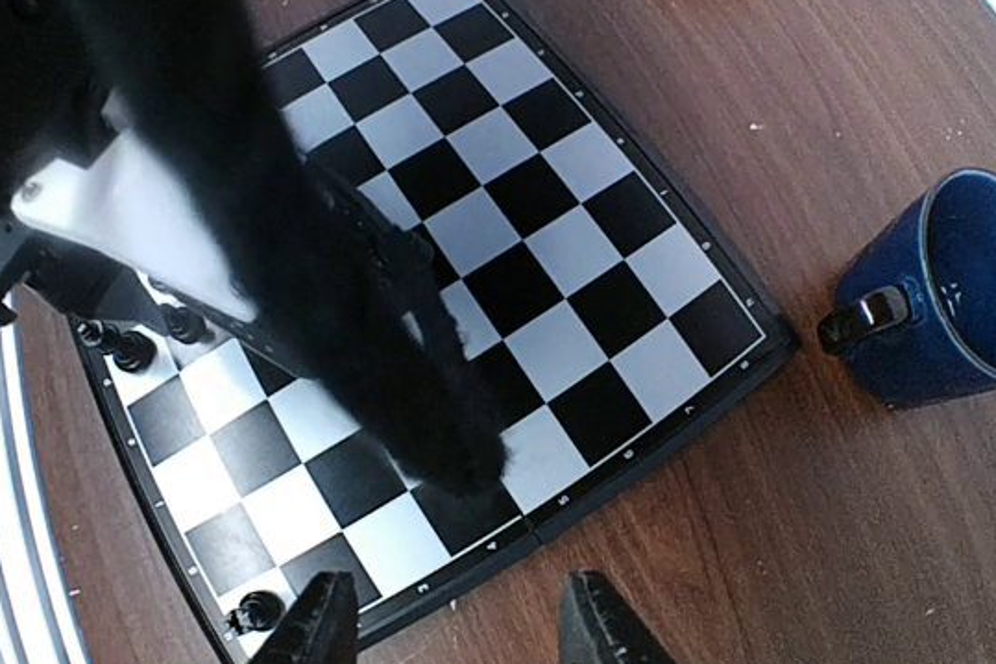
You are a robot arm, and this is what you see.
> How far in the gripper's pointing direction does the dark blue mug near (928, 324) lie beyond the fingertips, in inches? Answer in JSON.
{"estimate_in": 3.8}
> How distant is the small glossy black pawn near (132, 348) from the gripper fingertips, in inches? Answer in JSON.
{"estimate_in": 8.4}
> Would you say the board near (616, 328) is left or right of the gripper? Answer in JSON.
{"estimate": "right"}
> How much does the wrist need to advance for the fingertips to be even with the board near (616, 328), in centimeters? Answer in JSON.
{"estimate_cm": 16.0}
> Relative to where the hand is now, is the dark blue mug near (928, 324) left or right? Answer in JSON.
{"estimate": "right"}
